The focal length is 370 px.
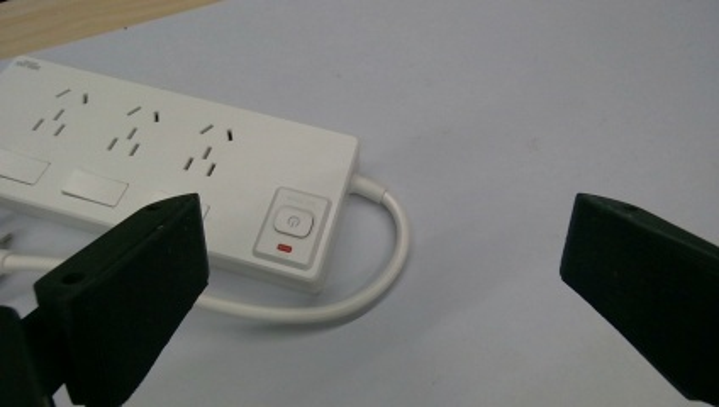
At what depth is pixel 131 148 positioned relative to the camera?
19.6 centimetres

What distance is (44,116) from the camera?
0.20 m

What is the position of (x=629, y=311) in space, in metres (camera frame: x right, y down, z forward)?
(0.057, 0.023, 0.078)

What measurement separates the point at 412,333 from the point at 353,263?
0.05m

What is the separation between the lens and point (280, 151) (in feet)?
0.66

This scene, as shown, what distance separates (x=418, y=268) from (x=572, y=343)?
86mm

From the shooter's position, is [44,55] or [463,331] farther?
[44,55]

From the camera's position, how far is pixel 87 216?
0.18 meters

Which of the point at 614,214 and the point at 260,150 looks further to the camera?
the point at 260,150

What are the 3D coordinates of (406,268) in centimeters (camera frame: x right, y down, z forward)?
(2.5, 3.5, 19.9)

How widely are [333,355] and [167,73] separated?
216mm

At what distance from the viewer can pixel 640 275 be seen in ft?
0.25

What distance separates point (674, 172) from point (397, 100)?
0.602ft

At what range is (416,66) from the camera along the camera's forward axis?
0.27m

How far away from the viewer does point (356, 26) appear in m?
0.28

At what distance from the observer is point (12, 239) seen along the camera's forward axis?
196mm

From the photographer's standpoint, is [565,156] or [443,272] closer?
[443,272]
